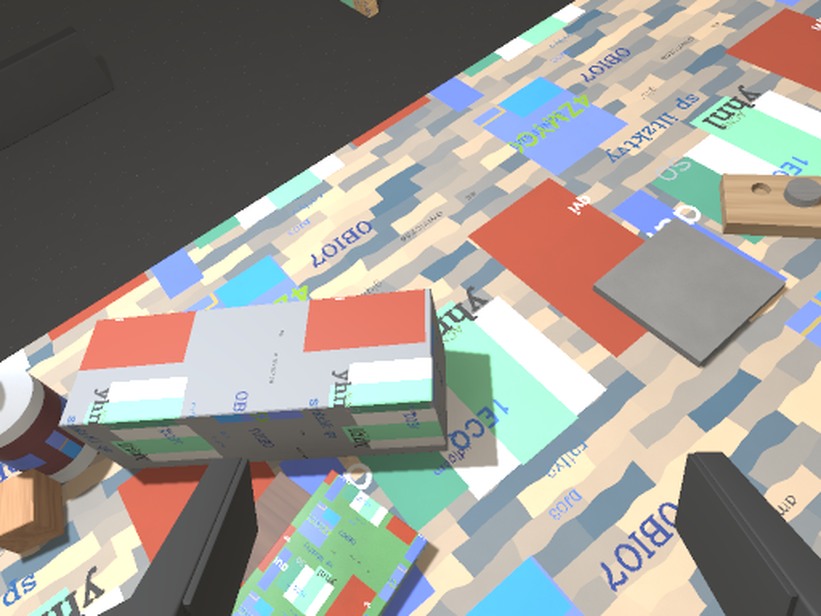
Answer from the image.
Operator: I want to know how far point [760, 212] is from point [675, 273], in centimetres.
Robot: around 8.1 cm
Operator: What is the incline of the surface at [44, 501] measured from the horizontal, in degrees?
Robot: around 90 deg
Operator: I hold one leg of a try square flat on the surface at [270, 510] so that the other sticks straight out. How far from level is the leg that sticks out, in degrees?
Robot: around 90 deg
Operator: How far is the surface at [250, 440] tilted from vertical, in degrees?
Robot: around 0 deg
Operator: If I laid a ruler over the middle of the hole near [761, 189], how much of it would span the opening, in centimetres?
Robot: around 1.3 cm
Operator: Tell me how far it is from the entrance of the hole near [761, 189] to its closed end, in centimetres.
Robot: around 0.6 cm
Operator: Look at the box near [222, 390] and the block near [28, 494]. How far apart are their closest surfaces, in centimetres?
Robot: around 4.6 cm
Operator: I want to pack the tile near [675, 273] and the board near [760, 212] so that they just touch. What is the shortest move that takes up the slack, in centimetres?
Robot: around 1.5 cm
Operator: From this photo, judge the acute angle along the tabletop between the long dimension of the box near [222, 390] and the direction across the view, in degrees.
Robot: around 0 deg
